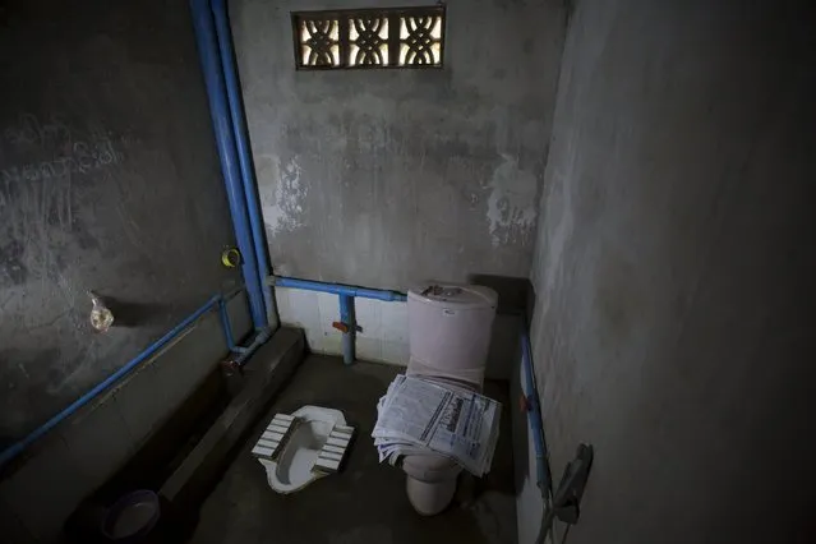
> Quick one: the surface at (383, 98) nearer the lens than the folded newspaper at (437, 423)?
no
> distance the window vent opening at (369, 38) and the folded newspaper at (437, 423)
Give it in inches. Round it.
58 inches
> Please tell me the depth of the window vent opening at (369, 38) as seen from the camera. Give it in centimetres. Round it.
179 centimetres
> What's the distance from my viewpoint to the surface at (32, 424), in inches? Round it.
56 inches
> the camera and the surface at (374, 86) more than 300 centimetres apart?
no
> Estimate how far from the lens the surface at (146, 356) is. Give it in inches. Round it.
70 inches
